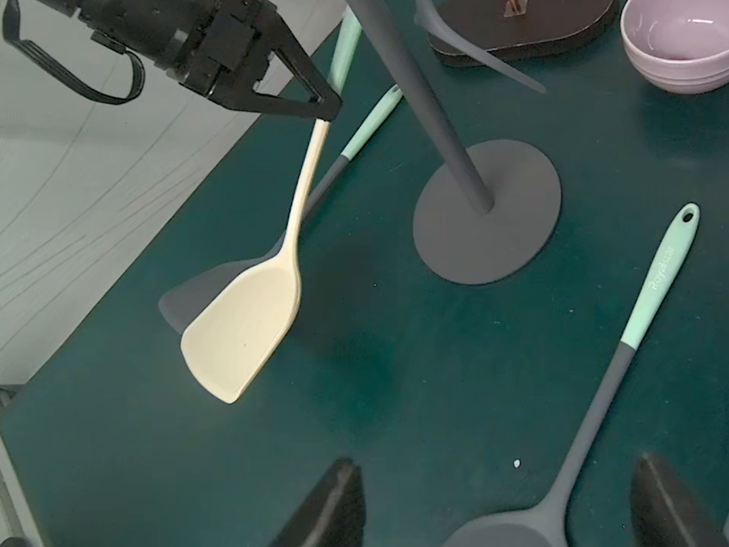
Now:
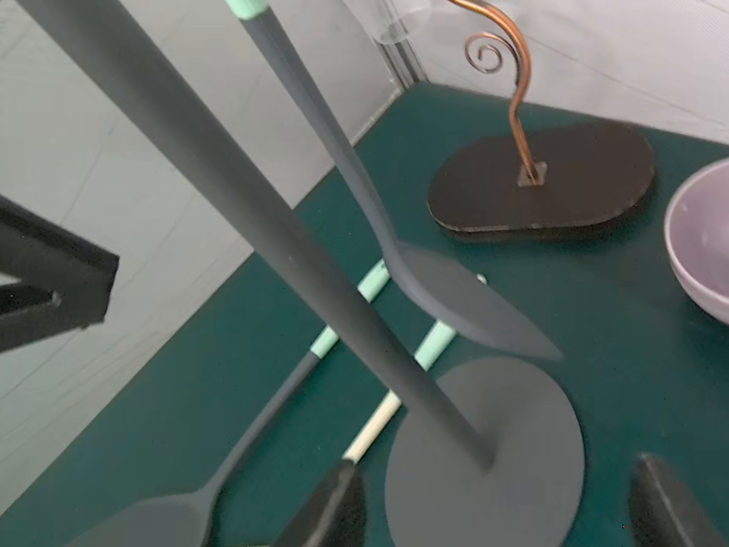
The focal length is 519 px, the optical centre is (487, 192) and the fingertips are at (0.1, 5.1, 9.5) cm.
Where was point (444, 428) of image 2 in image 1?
[464, 172]
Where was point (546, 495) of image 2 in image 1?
[532, 218]
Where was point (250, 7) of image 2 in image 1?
out of view
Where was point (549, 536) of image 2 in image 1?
[535, 241]
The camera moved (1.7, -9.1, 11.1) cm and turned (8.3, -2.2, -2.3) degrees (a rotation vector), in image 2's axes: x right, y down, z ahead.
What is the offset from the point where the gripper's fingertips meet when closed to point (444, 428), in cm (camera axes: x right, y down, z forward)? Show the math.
In image 1: (464, 172)
Lens distortion: small, but non-square pixels can throw off triangulation
Estimated depth ≈ 30.5 cm
Right of the camera ≈ -2.5 cm
Down from the camera ≈ 13.0 cm
Offset = (right, down, depth) - fingertips = (-2.5, 13.0, 30.5) - (0.1, 5.1, 9.5) = (-2.6, 7.9, 21.0) cm
Between the fingers? no
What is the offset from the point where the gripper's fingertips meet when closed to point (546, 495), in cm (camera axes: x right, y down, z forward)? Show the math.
In image 1: (532, 218)
Lens distortion: small, but non-square pixels can throw off triangulation
Estimated depth ≈ 32.4 cm
Right of the camera ≈ 3.7 cm
Down from the camera ≈ 17.7 cm
Offset = (right, down, depth) - fingertips = (3.7, 17.7, 32.4) - (0.1, 5.1, 9.5) = (3.6, 12.6, 22.9) cm
Between the fingers? no
